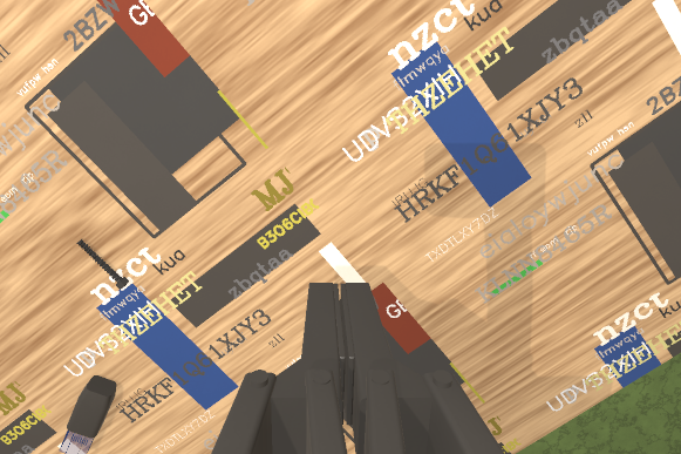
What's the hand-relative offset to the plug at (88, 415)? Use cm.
In the tool frame, the plug at (88, 415) is offset from the fingertips by 10.6 centimeters to the left, 6.6 centimeters down and 2.1 centimeters forward.
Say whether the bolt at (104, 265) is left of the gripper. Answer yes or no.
yes
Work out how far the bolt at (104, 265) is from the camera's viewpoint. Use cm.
The camera is separated from the bolt at (104, 265) by 19.1 centimeters.
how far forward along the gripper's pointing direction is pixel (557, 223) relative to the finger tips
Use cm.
The remaining forward travel before the fingers are even with pixel (557, 223) is 4.0 centimeters.
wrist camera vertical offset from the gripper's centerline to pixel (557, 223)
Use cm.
In the wrist camera image, the vertical offset of pixel (557, 223) from the gripper's pointing line is 1.5 centimeters up.
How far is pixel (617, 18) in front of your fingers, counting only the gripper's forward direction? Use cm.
The axial distance from the jaws to pixel (617, 18) is 4.3 centimeters.
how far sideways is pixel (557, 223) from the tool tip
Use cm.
For the fingers to line up with pixel (557, 223), the hand should shift 9.4 centimeters to the right.
